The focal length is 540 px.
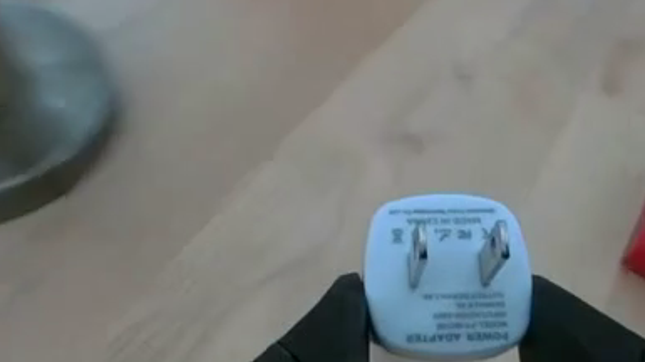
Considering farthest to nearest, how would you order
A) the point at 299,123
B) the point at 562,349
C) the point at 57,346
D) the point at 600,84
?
the point at 600,84, the point at 299,123, the point at 57,346, the point at 562,349

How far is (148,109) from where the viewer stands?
0.768 ft

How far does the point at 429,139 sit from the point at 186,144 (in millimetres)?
100

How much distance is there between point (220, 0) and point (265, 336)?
0.558 feet

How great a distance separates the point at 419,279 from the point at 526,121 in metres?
0.172

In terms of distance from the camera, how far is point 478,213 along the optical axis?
0.310 feet

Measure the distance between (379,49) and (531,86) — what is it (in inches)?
2.97

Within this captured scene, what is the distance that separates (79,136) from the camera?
20.5cm

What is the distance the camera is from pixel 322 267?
0.196 metres

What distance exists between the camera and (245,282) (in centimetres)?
19.2

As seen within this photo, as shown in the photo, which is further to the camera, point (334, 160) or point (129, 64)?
point (129, 64)

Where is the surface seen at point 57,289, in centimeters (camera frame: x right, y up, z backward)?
(-8.6, -3.6, -18.9)

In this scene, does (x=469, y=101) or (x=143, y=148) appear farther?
(x=469, y=101)

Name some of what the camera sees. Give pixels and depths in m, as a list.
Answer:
- small power adapter [449,274]: 0.091 m

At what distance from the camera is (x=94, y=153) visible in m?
0.214

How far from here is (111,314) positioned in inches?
7.27

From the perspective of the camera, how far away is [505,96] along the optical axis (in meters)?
0.247

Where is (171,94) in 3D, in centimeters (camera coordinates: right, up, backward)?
(-6.2, 3.6, -23.9)
